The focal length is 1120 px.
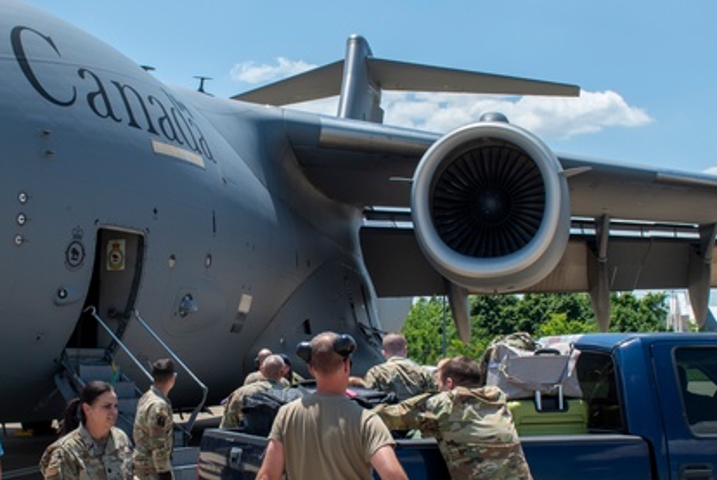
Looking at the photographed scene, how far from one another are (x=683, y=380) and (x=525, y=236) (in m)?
8.30

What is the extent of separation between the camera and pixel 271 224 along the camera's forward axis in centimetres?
1434

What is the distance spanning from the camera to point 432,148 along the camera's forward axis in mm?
13580

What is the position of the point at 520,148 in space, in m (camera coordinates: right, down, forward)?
(1.87, -1.05, 13.32)

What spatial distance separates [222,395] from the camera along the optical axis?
659 inches

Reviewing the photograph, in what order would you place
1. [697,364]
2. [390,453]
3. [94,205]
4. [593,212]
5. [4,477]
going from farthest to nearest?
[593,212] > [4,477] > [94,205] > [697,364] > [390,453]

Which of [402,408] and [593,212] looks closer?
[402,408]

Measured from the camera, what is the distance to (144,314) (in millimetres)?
11783

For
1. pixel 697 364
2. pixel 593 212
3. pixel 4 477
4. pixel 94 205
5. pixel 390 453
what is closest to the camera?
pixel 390 453

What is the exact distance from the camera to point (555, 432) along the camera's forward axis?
558 centimetres

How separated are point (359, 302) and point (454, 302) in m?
1.52

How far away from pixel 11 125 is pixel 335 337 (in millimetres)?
6558

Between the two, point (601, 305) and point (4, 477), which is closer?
point (4, 477)

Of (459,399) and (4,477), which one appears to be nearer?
(459,399)

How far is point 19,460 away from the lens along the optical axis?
14.9 m

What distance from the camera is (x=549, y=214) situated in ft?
42.5

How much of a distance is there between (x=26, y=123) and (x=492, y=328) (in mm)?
54708

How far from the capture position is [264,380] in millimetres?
7974

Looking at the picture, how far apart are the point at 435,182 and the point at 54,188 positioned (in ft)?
16.6

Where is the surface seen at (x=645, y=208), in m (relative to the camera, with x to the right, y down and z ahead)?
(4.20, -0.43, 16.88)

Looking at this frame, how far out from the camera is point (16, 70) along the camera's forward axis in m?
10.5

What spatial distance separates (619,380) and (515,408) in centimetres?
60

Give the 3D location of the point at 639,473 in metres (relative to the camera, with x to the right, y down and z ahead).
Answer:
(1.29, 1.07, 5.14)
